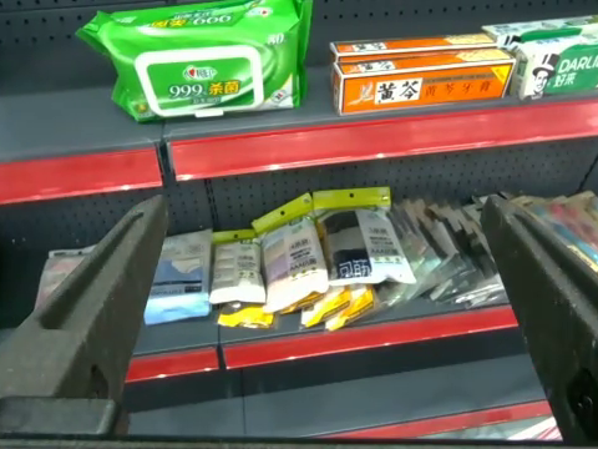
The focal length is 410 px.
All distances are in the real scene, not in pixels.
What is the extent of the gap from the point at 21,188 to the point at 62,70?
21.9cm

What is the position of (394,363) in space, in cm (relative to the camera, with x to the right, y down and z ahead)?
(23.8, 35.4, 105.2)

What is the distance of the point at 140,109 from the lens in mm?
421

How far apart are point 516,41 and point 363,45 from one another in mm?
177

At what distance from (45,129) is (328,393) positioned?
857mm

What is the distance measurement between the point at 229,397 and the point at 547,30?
95.7 cm

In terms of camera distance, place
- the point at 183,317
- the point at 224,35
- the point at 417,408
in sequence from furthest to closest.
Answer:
the point at 417,408 > the point at 183,317 > the point at 224,35

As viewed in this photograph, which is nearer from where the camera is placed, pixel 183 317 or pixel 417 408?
pixel 183 317

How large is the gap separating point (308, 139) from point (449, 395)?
2.806 ft

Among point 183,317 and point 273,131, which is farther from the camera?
point 183,317

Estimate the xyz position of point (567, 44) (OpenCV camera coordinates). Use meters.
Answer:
(0.283, -0.191, 0.442)

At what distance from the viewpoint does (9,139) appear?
0.423 metres

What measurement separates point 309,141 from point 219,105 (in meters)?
0.099

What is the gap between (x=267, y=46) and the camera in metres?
0.382

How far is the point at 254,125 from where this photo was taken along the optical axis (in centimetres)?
42.8

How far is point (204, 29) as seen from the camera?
369 millimetres

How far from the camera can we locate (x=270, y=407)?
1.001 meters

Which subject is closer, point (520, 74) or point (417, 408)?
point (520, 74)

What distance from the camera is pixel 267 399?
3.313 feet

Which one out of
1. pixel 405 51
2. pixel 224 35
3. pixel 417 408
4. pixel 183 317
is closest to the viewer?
pixel 224 35

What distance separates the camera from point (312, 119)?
17.06 inches

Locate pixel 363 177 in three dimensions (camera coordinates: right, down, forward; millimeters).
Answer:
(129, -95, 852)

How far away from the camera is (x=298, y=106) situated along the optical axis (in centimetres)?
45.3
